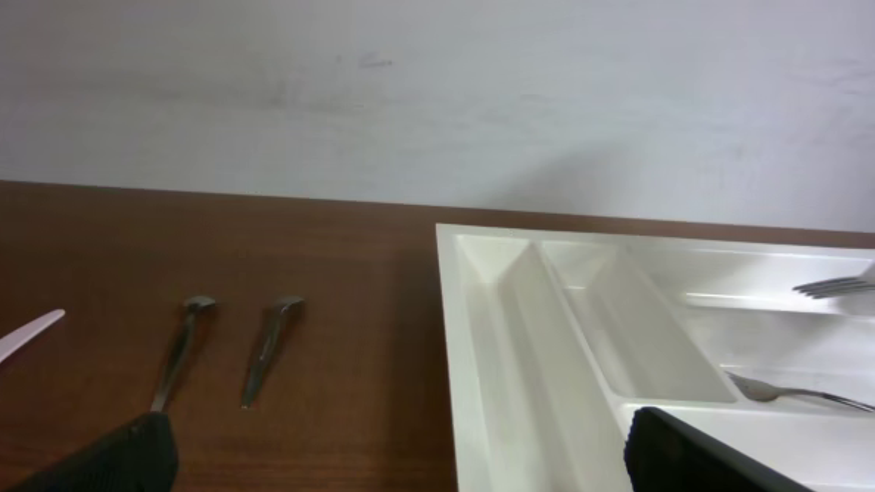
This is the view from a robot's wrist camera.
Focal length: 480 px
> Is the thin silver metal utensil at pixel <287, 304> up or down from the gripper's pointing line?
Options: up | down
down
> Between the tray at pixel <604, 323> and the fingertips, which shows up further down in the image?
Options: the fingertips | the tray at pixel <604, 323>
the fingertips
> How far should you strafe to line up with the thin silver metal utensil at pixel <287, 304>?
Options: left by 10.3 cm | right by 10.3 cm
left by 10.3 cm
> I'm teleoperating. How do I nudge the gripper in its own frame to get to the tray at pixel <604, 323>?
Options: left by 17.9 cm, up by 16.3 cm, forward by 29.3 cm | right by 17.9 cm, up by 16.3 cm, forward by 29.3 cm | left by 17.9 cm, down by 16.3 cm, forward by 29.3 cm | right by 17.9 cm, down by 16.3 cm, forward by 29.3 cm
right by 17.9 cm, down by 16.3 cm, forward by 29.3 cm
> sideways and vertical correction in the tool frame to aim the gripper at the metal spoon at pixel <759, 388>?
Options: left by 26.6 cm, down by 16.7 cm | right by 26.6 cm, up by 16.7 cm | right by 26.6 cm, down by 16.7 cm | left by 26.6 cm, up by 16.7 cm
right by 26.6 cm, down by 16.7 cm
